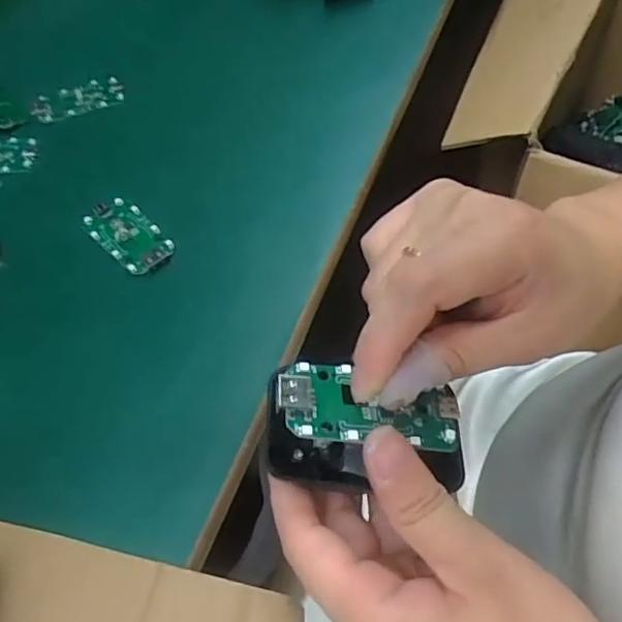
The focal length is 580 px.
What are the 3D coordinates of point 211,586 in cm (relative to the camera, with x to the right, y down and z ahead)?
(-3.9, 10.8, 22.6)

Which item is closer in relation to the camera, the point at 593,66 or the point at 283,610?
the point at 283,610

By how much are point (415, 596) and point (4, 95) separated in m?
0.42

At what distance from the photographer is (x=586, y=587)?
0.24 meters

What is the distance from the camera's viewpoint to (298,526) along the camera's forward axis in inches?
7.49

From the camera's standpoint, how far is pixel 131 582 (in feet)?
0.74

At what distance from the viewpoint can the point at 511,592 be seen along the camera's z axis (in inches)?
6.26

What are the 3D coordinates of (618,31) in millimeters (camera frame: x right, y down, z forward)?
(392, -357, 735)

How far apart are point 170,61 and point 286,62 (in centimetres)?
9.2

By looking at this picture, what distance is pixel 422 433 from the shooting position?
19.9 cm

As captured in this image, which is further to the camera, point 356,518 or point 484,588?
point 356,518

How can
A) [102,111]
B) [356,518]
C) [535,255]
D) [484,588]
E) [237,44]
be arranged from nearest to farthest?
[484,588]
[535,255]
[356,518]
[102,111]
[237,44]

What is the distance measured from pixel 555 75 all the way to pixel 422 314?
0.46 metres

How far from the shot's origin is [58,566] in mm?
231

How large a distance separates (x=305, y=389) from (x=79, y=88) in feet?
1.08

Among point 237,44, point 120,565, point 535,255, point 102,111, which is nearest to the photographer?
point 535,255

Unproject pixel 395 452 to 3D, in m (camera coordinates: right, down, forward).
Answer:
(0.026, 0.044, 0.179)

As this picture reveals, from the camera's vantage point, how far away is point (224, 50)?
458 mm

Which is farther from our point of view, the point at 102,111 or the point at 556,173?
the point at 556,173

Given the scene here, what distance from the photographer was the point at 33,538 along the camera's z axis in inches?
9.34

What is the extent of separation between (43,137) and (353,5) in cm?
26.2

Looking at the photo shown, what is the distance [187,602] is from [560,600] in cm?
13.7

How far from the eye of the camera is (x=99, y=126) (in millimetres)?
406
